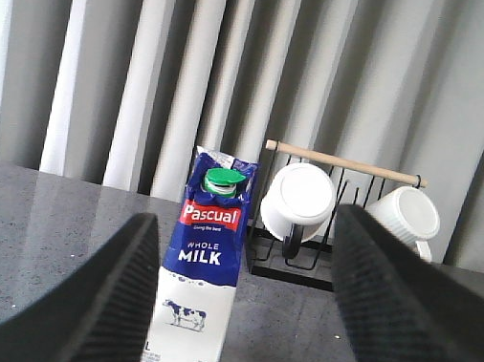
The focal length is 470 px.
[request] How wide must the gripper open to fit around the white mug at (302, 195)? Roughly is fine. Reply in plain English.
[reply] The white mug at (302, 195) has a width of 86 mm.
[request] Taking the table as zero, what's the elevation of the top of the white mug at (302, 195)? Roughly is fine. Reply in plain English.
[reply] Measured up from the table, the highest point of the white mug at (302, 195) is at 161 mm.
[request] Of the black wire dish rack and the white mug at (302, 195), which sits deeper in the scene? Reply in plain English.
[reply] Of the black wire dish rack and the white mug at (302, 195), the one farther from the camera is the black wire dish rack.
